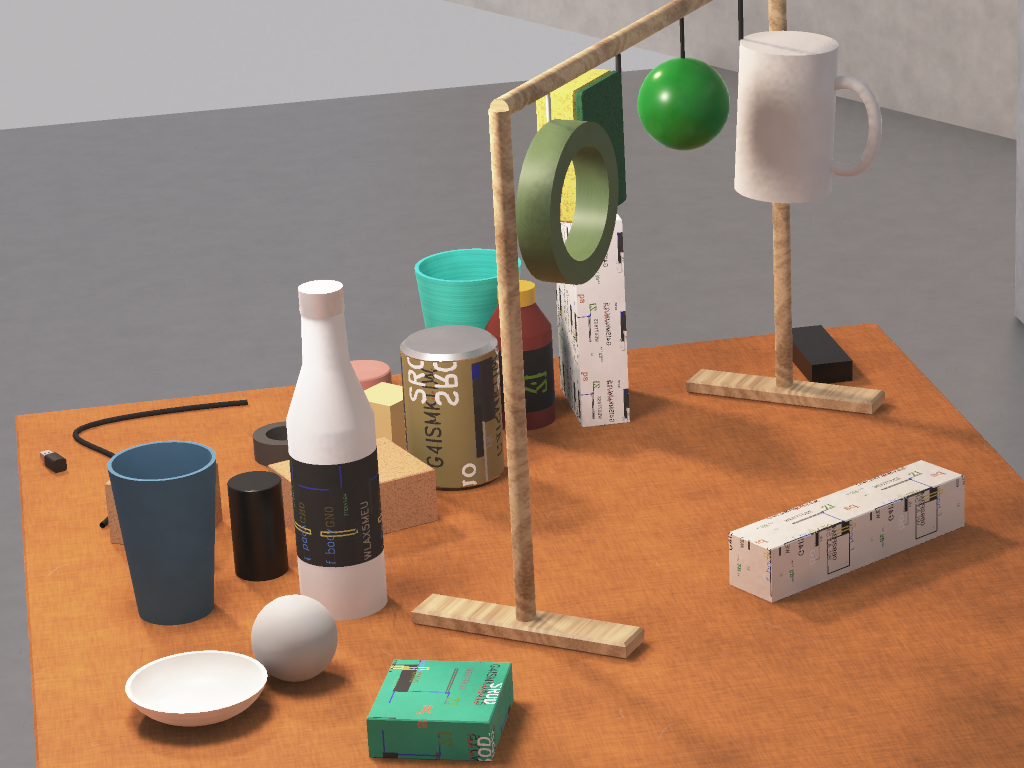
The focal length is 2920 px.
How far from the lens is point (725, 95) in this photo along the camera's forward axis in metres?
2.091

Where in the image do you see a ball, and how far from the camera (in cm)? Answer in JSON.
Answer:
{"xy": [683, 103], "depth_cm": 207.3}

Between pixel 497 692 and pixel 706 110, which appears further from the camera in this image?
pixel 706 110

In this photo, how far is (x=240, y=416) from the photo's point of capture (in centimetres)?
238.6

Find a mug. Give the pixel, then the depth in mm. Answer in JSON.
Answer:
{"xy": [793, 117], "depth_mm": 2165}

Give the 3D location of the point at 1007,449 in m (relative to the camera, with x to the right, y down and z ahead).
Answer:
(0.767, 0.101, 4.522)

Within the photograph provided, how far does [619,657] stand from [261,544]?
0.957 ft

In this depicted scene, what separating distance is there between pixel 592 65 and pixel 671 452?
0.422 meters

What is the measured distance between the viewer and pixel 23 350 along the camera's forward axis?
519.6 centimetres

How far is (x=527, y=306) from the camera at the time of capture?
2304 mm

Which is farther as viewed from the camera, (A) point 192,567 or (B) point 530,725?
(A) point 192,567

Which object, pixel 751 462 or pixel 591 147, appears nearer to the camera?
pixel 591 147

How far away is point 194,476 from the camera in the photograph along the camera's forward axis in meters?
1.969

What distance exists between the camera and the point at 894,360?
2434mm

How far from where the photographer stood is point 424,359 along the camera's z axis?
7.141 ft

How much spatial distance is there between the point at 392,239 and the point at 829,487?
3.578 meters

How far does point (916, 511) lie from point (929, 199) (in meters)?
3.787

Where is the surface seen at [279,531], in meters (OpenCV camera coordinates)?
(-0.164, 0.104, 2.067)

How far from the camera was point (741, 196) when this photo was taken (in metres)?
5.867
